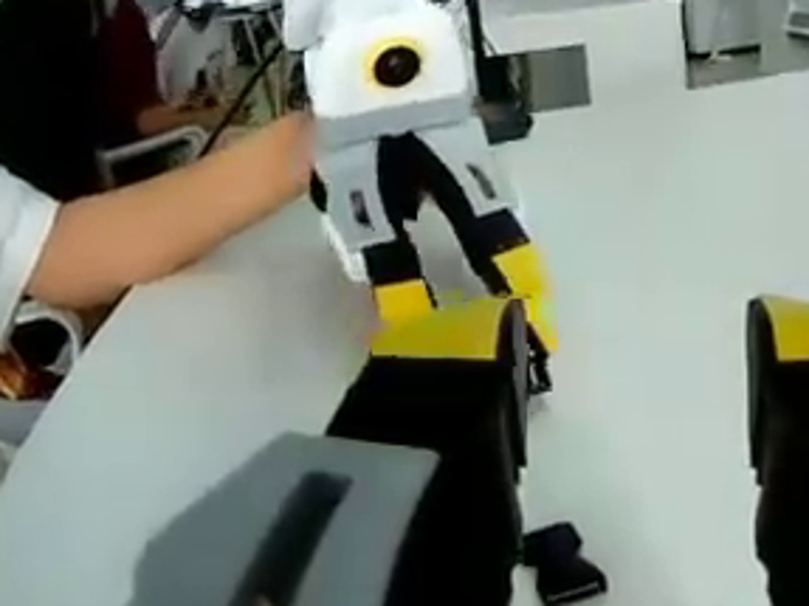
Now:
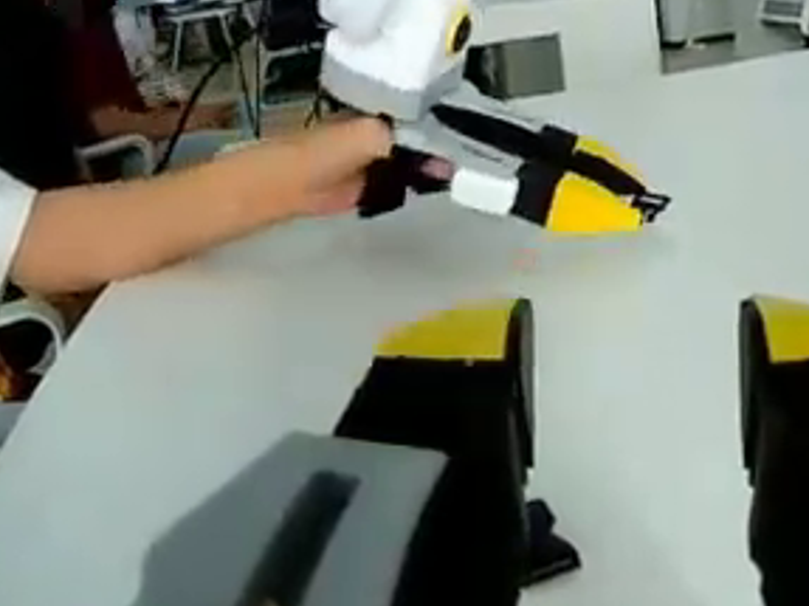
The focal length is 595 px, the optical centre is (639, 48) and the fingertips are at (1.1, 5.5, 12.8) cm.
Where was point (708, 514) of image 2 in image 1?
[719, 527]
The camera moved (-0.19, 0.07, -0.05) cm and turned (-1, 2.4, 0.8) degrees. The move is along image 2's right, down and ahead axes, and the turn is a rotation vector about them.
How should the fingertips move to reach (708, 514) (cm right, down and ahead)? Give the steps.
Same point in image 1: (719, 527)
Lens distortion: too large to triangulate
Depth by eye ≈ 13.7 cm
Right of the camera ≈ 2.1 cm
Down from the camera ≈ 14.0 cm
Offset = (right, down, depth) - fingertips = (2.1, 14.0, 13.7) - (1.1, 5.5, 12.8) = (1.0, 8.5, 0.9) cm
Between the fingers? no
